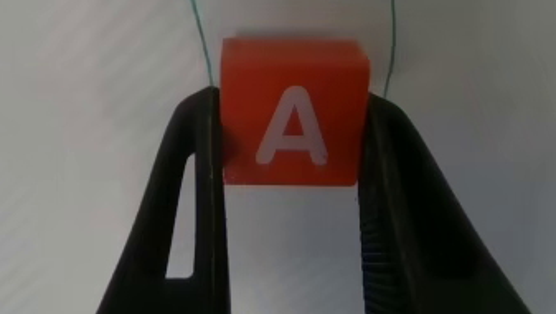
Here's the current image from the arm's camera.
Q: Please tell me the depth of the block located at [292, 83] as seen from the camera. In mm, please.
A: I'd say 105 mm.
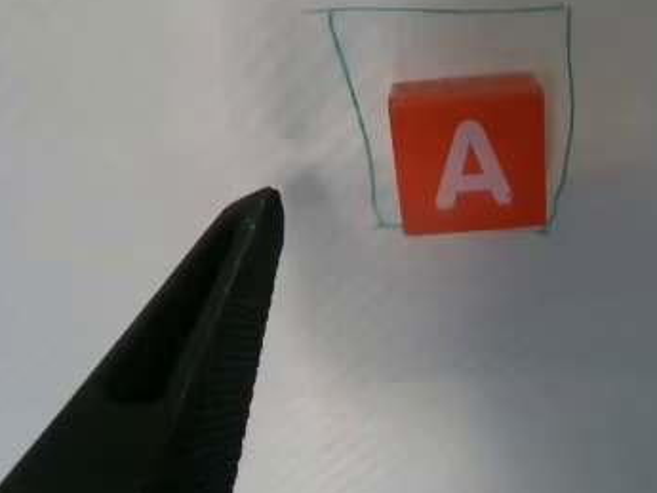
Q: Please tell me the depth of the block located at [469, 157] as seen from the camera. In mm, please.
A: I'd say 116 mm.
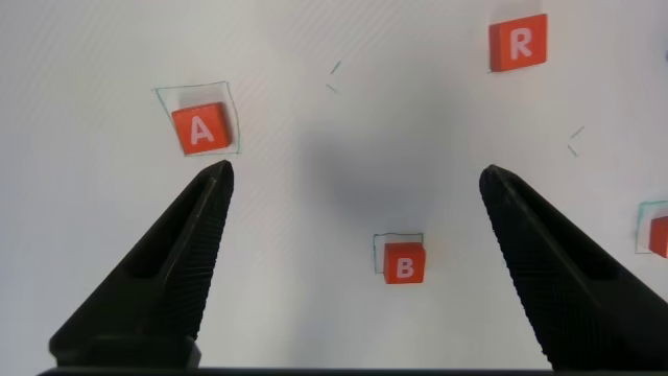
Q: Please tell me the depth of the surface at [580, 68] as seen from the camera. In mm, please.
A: I'd say 228 mm.
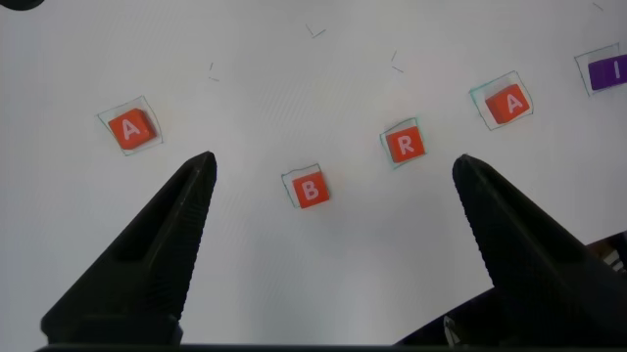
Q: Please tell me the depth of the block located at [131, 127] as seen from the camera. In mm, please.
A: I'd say 296 mm.
